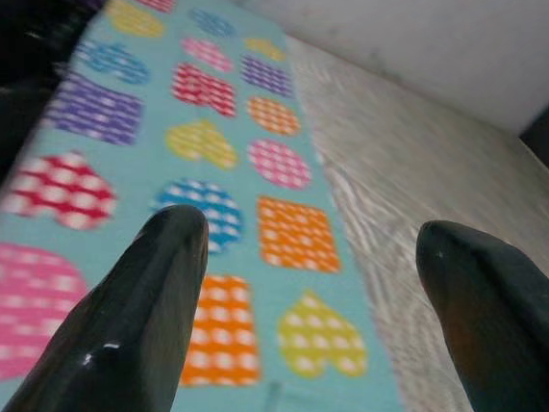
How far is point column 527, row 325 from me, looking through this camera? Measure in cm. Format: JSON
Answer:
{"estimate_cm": 6.0}
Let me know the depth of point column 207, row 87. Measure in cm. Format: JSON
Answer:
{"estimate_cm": 80.8}
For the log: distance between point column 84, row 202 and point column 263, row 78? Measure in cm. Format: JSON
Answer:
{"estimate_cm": 59.3}
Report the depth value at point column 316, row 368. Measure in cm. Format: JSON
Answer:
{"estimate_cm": 46.7}
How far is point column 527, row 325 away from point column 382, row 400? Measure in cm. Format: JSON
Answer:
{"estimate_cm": 47.7}
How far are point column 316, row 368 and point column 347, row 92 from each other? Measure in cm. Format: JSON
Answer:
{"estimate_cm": 89.1}
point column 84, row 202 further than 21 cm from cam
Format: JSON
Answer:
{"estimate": true}
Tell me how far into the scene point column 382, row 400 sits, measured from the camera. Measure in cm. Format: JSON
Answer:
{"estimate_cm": 47.4}
